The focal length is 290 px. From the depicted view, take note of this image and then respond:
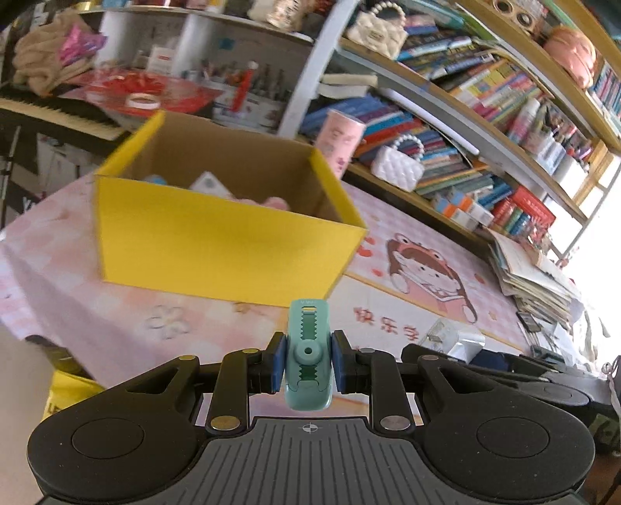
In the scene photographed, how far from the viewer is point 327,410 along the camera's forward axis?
243 millimetres

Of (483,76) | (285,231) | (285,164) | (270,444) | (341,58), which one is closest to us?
(270,444)

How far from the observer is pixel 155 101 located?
507 mm

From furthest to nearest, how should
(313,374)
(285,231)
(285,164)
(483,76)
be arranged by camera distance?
1. (483,76)
2. (285,164)
3. (285,231)
4. (313,374)

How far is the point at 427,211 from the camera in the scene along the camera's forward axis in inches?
28.81

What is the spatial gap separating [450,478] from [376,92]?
2.646ft

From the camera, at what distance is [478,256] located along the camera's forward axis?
0.769 m

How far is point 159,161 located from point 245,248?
245 millimetres

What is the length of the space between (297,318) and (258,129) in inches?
30.68

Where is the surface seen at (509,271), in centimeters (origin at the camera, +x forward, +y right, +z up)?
(55.5, 45.4, -0.7)

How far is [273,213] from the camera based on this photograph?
22.6cm

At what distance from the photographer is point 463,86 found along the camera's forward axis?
0.574m

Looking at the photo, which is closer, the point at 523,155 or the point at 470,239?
the point at 523,155

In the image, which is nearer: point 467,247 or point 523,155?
point 523,155

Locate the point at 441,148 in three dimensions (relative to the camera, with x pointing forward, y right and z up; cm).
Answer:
(69.1, 35.5, 32.8)

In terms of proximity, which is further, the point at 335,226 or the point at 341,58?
the point at 341,58

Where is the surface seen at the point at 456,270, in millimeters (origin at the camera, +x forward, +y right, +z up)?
(596, 325, -6)

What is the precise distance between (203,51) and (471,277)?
1038 millimetres

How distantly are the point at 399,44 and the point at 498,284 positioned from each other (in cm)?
65.5

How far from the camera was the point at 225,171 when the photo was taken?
0.400m

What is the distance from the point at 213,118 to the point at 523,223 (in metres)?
0.988

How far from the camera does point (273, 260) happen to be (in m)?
0.263

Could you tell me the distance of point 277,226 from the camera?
0.236m
